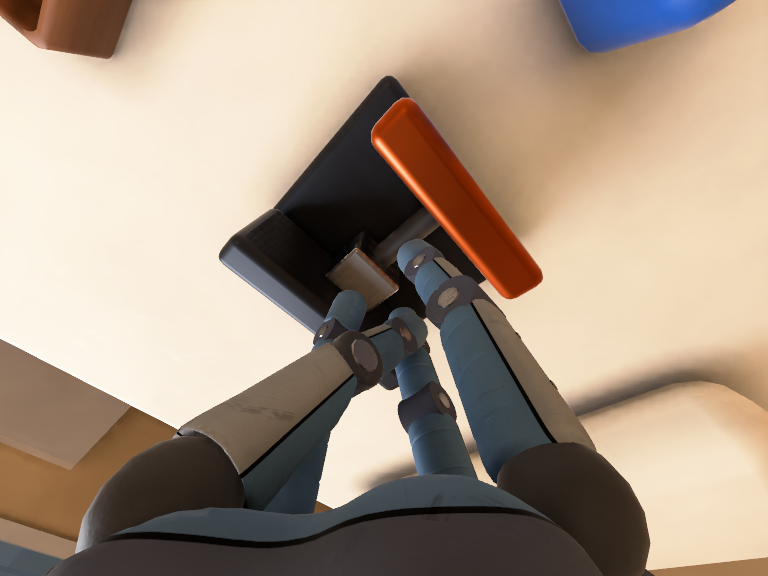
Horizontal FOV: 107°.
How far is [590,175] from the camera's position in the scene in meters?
0.233

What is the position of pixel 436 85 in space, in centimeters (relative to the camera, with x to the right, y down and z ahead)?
(3.9, -15.1, 21.0)

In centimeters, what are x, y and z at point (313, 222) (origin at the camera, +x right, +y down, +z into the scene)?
(-6.1, -5.7, 24.5)

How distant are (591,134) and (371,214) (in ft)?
0.594

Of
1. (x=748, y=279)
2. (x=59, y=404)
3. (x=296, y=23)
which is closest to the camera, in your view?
(x=296, y=23)

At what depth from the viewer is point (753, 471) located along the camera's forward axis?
0.880 ft

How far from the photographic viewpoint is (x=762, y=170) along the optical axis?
221 millimetres

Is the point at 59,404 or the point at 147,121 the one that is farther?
the point at 59,404

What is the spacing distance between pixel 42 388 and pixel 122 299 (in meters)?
2.043

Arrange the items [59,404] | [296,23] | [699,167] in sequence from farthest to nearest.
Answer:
[59,404] > [699,167] > [296,23]

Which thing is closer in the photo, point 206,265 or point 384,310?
point 384,310

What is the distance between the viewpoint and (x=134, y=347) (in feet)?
1.317

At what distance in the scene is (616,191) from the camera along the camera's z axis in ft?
0.781

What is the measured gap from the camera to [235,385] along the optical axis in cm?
42.8

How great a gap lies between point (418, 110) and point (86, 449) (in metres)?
2.386

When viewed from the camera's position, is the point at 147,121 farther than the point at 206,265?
No

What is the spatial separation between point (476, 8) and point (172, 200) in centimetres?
30.1

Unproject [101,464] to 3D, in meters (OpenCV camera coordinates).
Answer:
(-1.672, 1.045, 1.672)

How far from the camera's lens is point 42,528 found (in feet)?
4.630

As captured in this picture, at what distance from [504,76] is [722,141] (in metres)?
0.174

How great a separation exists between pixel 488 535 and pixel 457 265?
0.241 meters

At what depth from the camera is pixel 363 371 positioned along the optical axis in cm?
7.9

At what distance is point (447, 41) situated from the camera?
0.197 m
